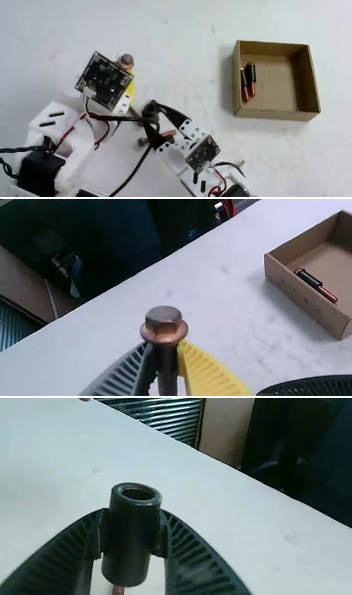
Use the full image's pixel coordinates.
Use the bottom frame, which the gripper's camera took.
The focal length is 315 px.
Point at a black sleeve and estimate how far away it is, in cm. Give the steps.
Pixel: (131, 543)
Opposite edges: (128, 587), (134, 483)
Apparent size = √((134 − 128)² + (587 − 483)²) = 104 px
Physical size ≈ 4.4 cm
Distance from the camera = focal length × physical size ÷ apparent size = 315 × 4.4 ÷ 104 = 13.3 cm
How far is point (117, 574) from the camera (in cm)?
13.2
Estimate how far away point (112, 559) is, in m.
0.131
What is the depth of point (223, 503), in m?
0.452
